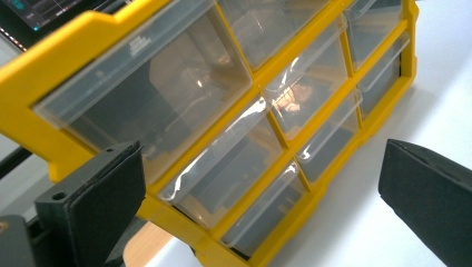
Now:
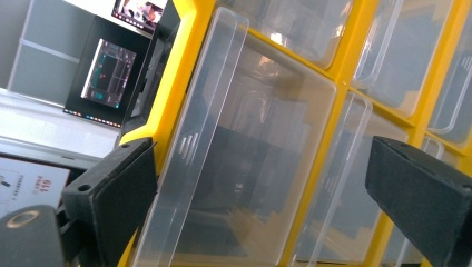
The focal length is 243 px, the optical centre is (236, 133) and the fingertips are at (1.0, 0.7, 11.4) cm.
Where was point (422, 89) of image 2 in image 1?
[303, 127]
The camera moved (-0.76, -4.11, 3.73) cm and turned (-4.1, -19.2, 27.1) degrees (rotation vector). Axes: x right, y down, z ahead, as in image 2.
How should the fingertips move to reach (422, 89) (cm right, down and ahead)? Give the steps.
Same point in image 1: (303, 127)
Lens distortion: small
With the camera's turn undone = (303, 127) rotated by (4.1, 19.2, -27.1) degrees = (384, 51)
Shift in x = 384 − 422 = -38 px
Pixels from centre = 384 − 236 = 148 px
Depth = (focal length × move right − pixels from centre × move ahead) ÷ shift = (243 × (-0.76) − 148 × 3.73) ÷ (-38) = (-184.68 − 552.04) ÷ (-38) = -736.72 ÷ (-38) = 19.4 cm
Right of the camera ≈ 15.0 cm
Down from the camera ≈ -3.6 cm
Offset = (right, down, depth) − fingertips = (15.0, -3.6, 19.4) − (1.0, 0.7, 11.4) = (14.0, -4.3, 8.0) cm
Is that point where the fingertips would close? no
